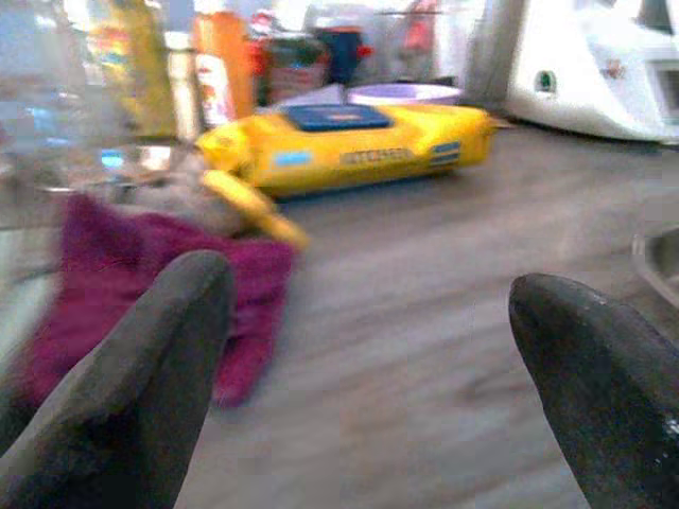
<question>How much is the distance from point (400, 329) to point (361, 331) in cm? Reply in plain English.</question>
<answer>I get 1.9 cm.</answer>
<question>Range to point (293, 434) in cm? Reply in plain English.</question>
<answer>15.9 cm from the camera.</answer>
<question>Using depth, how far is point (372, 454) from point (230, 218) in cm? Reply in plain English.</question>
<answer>About 17.9 cm apart.</answer>
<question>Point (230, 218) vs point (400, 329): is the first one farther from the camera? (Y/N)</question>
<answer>Y</answer>
